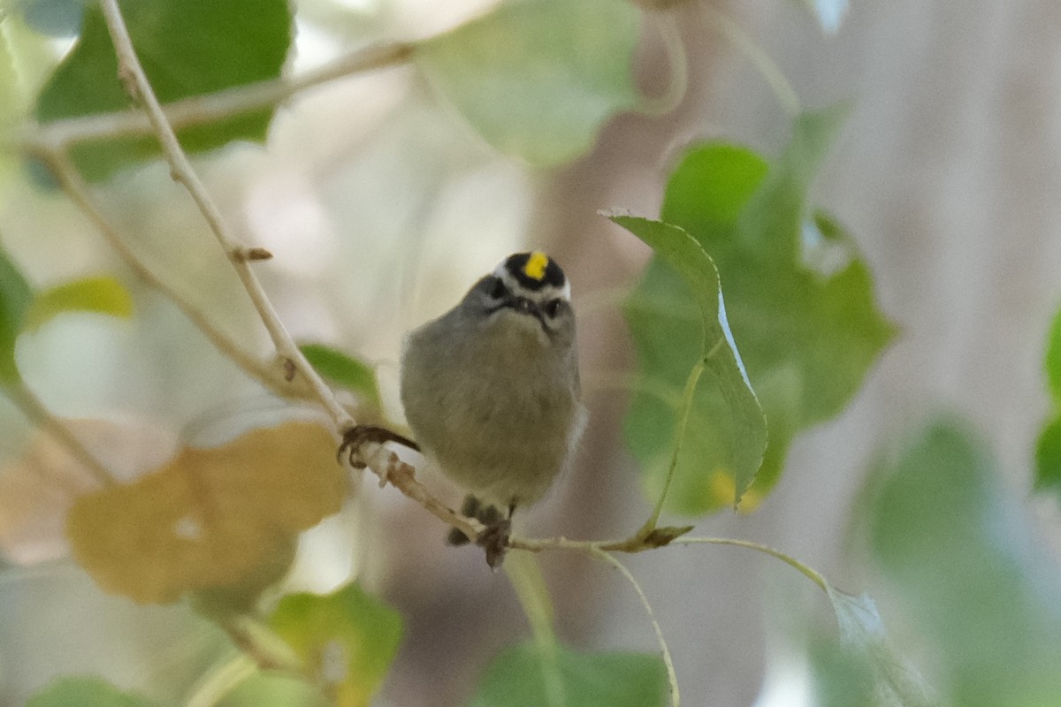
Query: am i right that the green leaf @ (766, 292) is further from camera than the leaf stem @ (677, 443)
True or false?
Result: true
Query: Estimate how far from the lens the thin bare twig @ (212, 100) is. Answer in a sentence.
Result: I'd estimate 29.5 cm.
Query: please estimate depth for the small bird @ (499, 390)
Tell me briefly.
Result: 31.5 cm, roughly.
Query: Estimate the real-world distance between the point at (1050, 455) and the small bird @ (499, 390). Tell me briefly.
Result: Somewhere around 12.1 cm.
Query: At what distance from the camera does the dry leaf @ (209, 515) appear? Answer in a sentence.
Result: That's 28.6 cm.
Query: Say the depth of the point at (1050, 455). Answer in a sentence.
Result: I'd estimate 28.1 cm.
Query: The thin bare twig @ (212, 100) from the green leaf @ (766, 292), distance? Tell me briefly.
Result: Around 12.9 cm, point to point.
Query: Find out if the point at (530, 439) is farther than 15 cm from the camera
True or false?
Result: true
